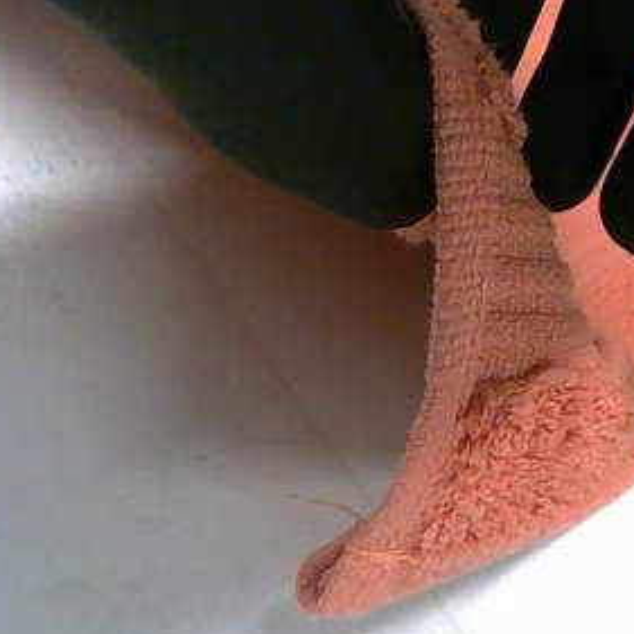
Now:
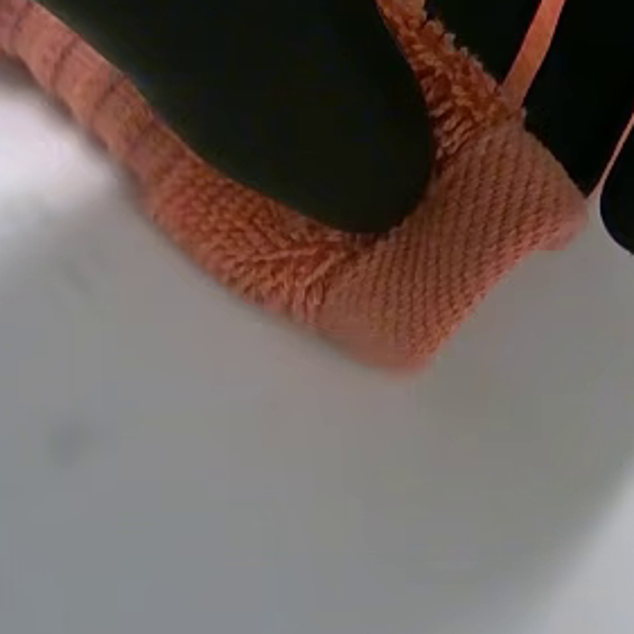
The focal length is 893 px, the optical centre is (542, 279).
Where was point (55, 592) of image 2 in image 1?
out of view
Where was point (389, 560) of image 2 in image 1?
out of view
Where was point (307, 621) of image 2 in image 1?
out of view
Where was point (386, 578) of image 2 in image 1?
out of view
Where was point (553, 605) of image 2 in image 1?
out of view
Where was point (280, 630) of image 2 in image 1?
out of view
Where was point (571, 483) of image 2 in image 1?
out of view
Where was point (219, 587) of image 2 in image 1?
out of view
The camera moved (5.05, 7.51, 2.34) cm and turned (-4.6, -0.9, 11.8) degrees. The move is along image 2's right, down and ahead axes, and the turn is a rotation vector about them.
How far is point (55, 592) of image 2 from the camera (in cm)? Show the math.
Same point in image 1: out of view, so can't triangulate
Depth ≈ 9.3 cm
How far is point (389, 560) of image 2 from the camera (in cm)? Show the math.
Same point in image 1: out of view, so can't triangulate
Depth ≈ 11.5 cm
